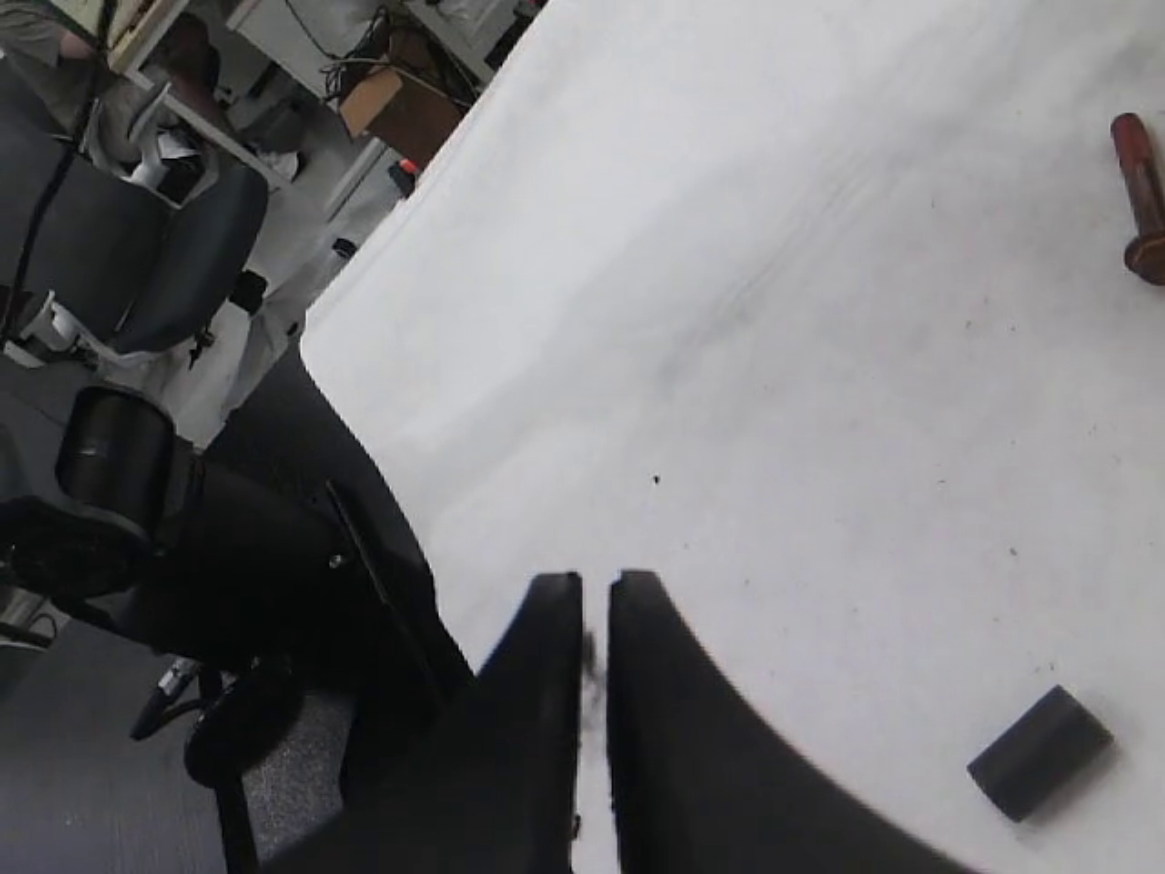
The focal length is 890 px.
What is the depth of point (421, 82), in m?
2.339
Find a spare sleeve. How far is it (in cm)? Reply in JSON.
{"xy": [1040, 752], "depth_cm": 23.2}
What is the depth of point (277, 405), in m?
0.671
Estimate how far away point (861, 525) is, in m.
0.311
